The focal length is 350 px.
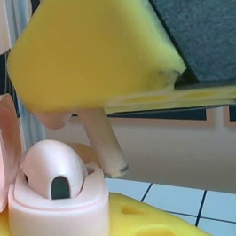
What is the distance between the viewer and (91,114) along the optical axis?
0.084m

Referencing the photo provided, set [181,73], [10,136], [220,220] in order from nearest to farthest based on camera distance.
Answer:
1. [181,73]
2. [10,136]
3. [220,220]

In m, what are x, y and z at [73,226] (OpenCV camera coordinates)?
(-0.008, 0.019, 0.064)

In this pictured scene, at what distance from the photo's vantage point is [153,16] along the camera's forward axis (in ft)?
0.203

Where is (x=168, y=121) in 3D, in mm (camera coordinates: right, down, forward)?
(103, 5, 764)

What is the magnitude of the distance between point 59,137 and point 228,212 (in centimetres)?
42.0

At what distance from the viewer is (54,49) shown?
72 millimetres

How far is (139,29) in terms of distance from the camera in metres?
0.062

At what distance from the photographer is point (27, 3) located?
2.589 ft

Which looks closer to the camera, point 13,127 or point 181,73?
point 181,73

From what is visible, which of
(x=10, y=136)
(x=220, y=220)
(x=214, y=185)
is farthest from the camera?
(x=214, y=185)

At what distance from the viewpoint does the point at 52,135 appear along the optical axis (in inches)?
34.58

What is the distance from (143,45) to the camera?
0.203 feet

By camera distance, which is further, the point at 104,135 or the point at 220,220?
the point at 220,220

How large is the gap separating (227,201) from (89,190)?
62.9cm

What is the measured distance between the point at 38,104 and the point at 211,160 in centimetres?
71.1

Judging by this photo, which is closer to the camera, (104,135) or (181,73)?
(181,73)

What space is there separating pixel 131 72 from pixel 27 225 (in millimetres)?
33

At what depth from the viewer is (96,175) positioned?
7.7 cm

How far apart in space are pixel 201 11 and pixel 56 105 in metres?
0.034

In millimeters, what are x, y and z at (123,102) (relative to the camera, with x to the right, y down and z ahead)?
(1, -3, 75)

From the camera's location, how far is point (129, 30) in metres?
0.062

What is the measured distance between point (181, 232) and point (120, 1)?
0.046m
